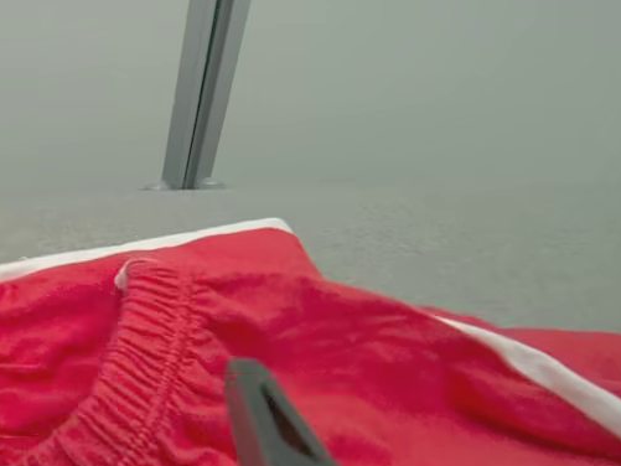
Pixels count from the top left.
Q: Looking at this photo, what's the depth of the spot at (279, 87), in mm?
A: approx. 731 millimetres
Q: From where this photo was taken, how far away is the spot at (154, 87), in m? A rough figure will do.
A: approx. 0.64 metres
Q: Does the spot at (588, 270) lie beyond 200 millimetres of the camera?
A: yes
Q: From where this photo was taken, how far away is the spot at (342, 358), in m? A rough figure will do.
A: approx. 0.20 metres
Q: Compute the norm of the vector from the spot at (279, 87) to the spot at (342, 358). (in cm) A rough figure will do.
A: approx. 57 centimetres
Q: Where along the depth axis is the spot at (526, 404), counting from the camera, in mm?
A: approx. 225 millimetres
